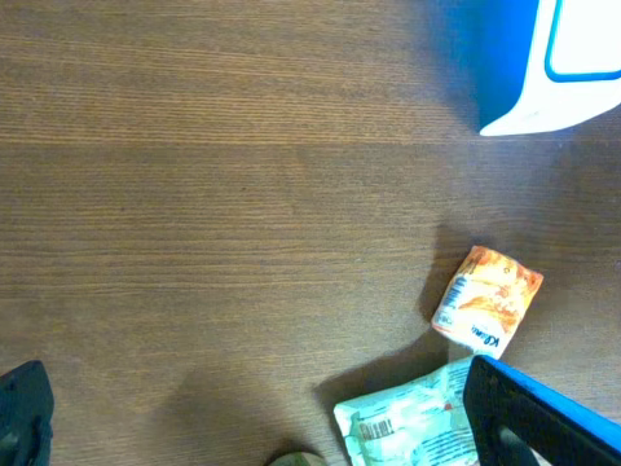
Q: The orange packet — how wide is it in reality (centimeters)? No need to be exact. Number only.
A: 6
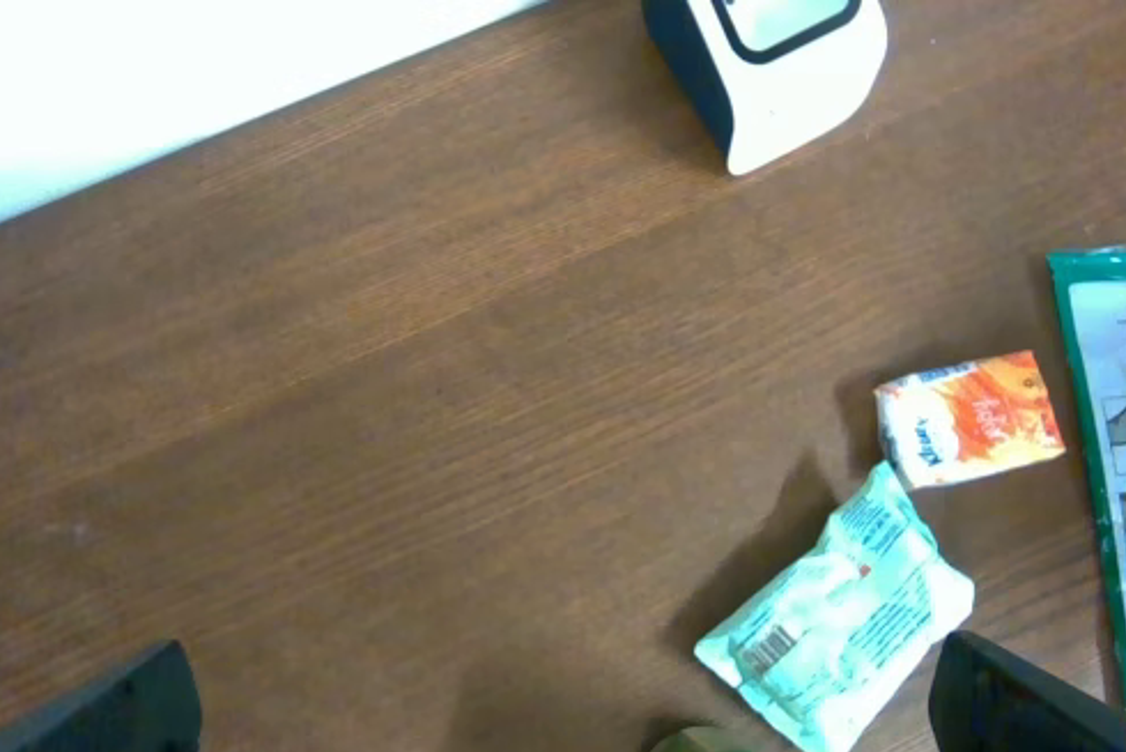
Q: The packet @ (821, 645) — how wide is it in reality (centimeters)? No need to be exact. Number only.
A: 7
